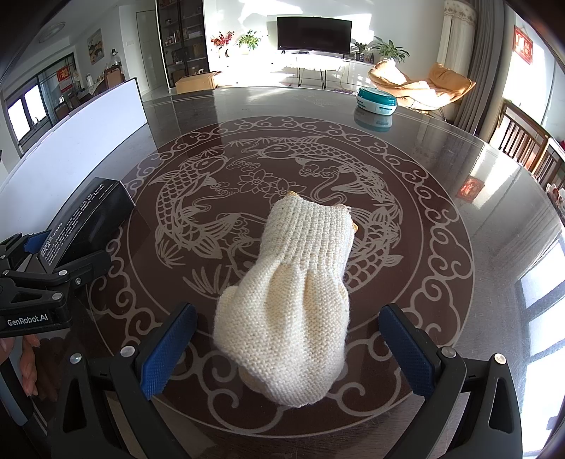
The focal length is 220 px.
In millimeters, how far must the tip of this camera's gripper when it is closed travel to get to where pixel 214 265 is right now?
52

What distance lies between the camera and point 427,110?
1.257 metres

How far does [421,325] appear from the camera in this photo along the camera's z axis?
10.6cm

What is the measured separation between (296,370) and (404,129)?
1.142ft

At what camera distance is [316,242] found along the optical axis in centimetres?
10.5

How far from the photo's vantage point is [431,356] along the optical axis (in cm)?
6.0

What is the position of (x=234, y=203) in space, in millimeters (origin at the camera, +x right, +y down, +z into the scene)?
(-40, -30, 164)

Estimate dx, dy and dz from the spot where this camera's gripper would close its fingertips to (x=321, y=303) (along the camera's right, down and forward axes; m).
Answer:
(0.013, -0.012, -0.044)

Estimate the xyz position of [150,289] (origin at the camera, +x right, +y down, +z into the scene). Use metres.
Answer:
(-0.089, 0.031, 0.120)

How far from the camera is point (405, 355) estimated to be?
7.5cm

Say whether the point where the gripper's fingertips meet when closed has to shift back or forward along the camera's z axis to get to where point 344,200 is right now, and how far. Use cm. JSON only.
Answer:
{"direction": "forward", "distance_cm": 3.7}

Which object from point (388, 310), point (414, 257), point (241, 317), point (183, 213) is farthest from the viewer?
point (183, 213)

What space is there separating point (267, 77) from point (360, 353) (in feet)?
9.623

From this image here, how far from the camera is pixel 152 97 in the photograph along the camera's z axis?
7.962ft

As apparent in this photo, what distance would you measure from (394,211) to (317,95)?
31.8cm

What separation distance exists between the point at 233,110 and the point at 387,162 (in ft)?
0.803

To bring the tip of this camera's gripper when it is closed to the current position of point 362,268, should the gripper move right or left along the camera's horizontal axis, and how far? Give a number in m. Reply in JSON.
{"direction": "right", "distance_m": 0.046}

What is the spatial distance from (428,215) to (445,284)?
6.6cm

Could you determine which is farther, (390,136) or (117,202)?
(390,136)

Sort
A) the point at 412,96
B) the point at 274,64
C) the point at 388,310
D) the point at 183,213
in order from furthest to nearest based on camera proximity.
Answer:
1. the point at 274,64
2. the point at 412,96
3. the point at 183,213
4. the point at 388,310

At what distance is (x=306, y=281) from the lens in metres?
0.091

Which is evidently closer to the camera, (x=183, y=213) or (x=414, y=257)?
(x=414, y=257)

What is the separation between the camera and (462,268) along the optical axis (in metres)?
0.127

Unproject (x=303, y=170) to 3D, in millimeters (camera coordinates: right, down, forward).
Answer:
(16, -66, 189)

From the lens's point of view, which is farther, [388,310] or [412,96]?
[412,96]

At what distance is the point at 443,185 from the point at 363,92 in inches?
8.52

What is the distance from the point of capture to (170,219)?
0.509ft
